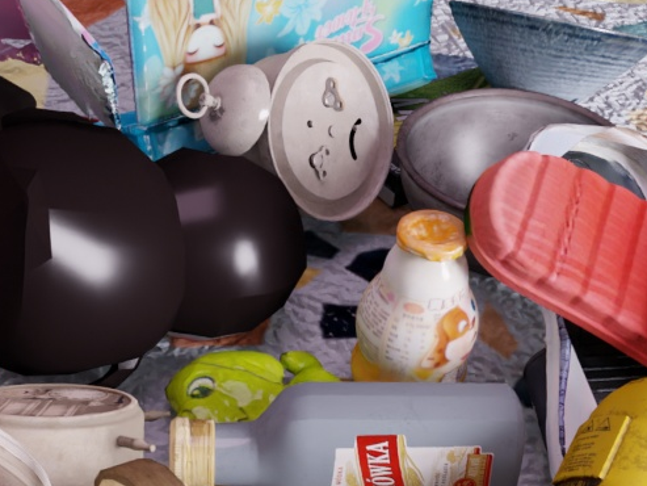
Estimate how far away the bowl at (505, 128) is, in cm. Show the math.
Edge pixels: (412, 207), (579, 104)
Actual span ≈ 11.9 cm
Span in pixels = √((579 - 412)² + (207 - 104)²) = 196 px
Focal length ≈ 1200 px
Distance = focal length · actual span / span in pixels = 1200 · 11.9 / 196 = 72.9 cm
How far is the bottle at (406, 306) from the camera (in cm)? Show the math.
Edge pixels: (414, 210), (414, 381)
Actual span ≈ 8.8 cm
Span in pixels = 381 - 210 = 171 px
Distance = focal length · actual span / span in pixels = 1200 · 8.8 / 171 = 61.8 cm
